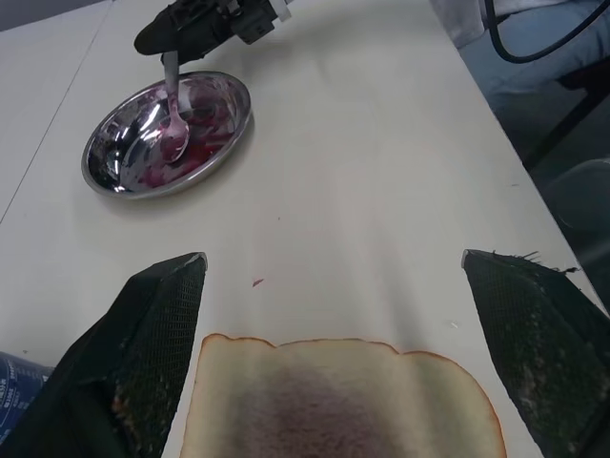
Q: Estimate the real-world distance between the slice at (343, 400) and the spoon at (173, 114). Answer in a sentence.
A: They're about 0.264 m apart.
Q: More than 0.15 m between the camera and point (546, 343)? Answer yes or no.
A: No
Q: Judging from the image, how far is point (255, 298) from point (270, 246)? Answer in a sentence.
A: They're about 0.034 m apart.
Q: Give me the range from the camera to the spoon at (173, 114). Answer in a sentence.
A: It's about 0.315 m away.
